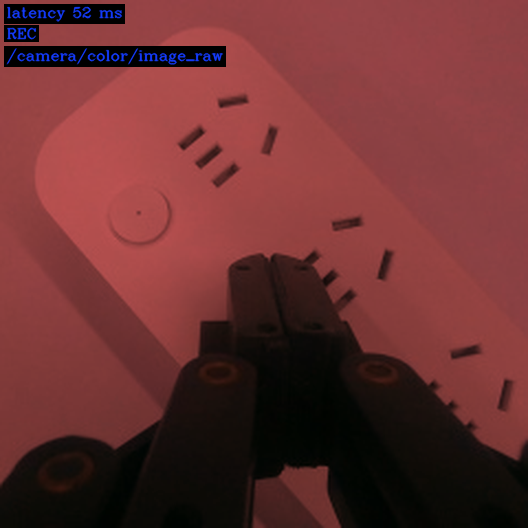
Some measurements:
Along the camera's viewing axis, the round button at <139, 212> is 11cm out.
